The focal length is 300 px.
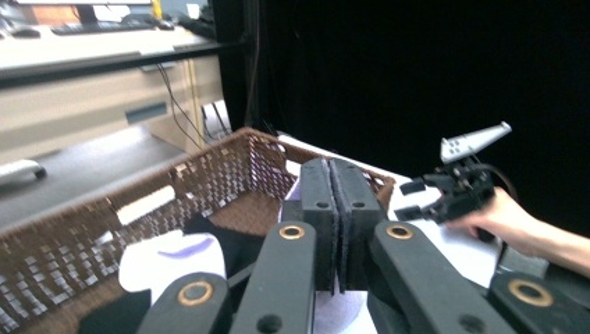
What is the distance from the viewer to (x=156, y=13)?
1832 millimetres

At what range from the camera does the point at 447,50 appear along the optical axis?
1.13m

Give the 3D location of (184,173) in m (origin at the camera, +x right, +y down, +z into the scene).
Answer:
(-0.158, 0.009, 0.428)

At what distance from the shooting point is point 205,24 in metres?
1.59

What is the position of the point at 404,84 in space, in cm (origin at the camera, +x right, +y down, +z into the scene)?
(46.1, -35.2, 127.7)

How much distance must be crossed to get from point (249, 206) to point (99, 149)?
1921 mm

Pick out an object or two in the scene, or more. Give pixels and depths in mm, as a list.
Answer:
- basket [210,173]: 466 mm

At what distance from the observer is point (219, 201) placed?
1.611ft

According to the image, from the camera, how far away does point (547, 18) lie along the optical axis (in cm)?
92.0

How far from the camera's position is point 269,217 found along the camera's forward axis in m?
0.48

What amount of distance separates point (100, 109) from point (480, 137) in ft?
5.06

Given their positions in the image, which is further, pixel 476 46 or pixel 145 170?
pixel 145 170

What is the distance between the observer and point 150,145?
2.05 metres

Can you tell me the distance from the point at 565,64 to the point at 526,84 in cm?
10.5

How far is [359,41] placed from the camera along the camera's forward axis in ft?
4.40

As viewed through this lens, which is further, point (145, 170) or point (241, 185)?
point (145, 170)

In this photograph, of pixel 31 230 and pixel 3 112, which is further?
pixel 3 112

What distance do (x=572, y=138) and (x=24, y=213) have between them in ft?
7.47
